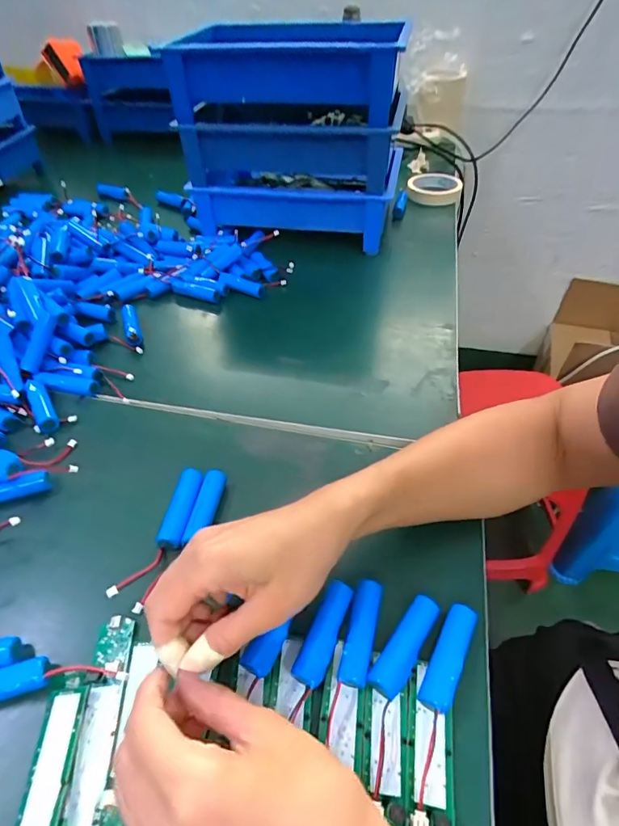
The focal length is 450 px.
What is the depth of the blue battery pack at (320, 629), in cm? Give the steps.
Endpoints: (346, 584), (302, 684)
Real size ≈ 7.4 cm
Size in the image = √((346 − 302)² + (684 − 584)²) = 109 px
Distance = focal length × real size ÷ size in the image = 450 × 7.4 ÷ 109 = 30.6 cm
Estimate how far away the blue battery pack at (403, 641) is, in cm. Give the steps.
Endpoints: (434, 601), (378, 692)
Real size ≈ 7.2 cm
Size in the image = √((434 − 378)² + (692 − 601)²) = 107 px
Distance = focal length × real size ÷ size in the image = 450 × 7.2 ÷ 107 = 30.3 cm
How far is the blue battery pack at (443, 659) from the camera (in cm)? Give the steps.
Endpoints: (465, 605), (430, 710)
Real size ≈ 7.3 cm
Size in the image = √((465 − 430)² + (710 − 605)²) = 111 px
Distance = focal length × real size ÷ size in the image = 450 × 7.3 ÷ 111 = 29.6 cm
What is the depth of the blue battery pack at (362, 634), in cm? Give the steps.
Endpoints: (372, 580), (349, 686)
Real size ≈ 7.4 cm
Size in the image = √((372 − 349)² + (686 − 580)²) = 108 px
Distance = focal length × real size ÷ size in the image = 450 × 7.4 ÷ 108 = 30.8 cm
